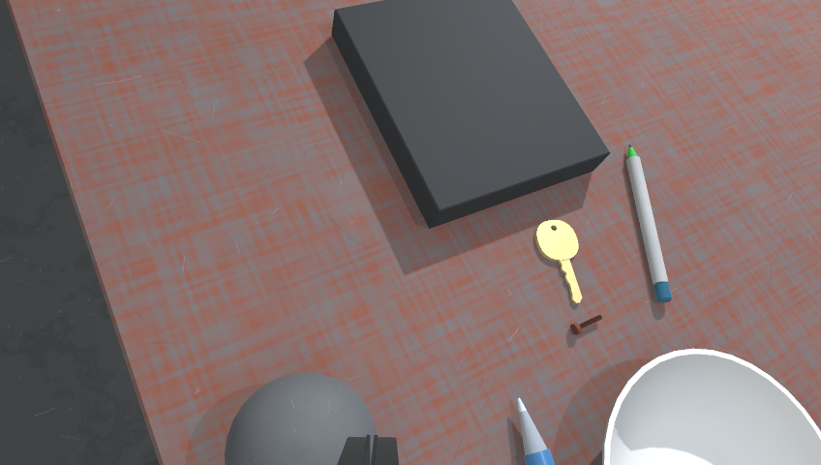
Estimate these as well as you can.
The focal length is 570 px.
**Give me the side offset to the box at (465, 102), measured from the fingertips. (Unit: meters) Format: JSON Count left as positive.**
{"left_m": -0.04}

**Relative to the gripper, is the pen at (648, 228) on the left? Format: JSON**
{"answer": false}

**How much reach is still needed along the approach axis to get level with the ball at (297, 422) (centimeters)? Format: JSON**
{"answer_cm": 7}

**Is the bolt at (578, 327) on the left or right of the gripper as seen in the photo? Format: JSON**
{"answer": "right"}

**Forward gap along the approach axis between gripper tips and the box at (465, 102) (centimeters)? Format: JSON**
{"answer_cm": 24}

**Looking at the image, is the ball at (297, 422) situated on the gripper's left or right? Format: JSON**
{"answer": "left"}

